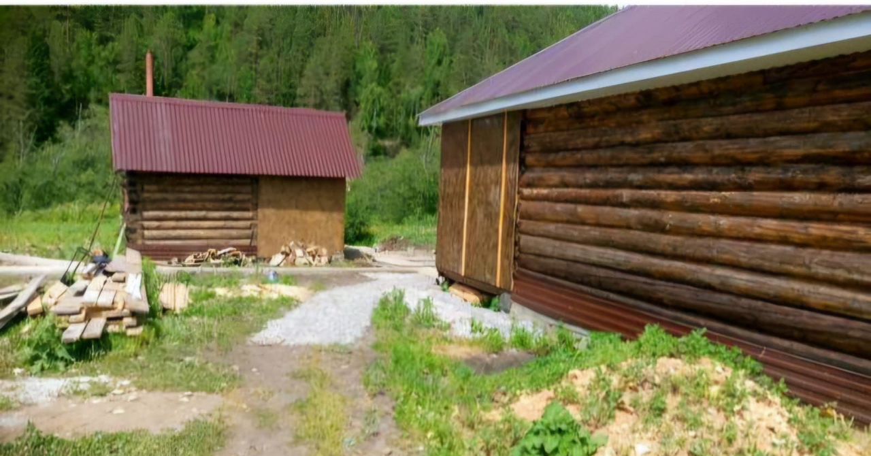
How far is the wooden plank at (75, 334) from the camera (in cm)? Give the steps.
Opposite edges: (61, 341), (86, 323)
True size ≈ 33.4 cm
Apparent size = √((86 - 61)² + (341 - 323)²) = 31 px
Focal length ≈ 620 px
Distance from the camera = focal length × true size / apparent size = 620 × 33.4 / 31 = 668.0 cm
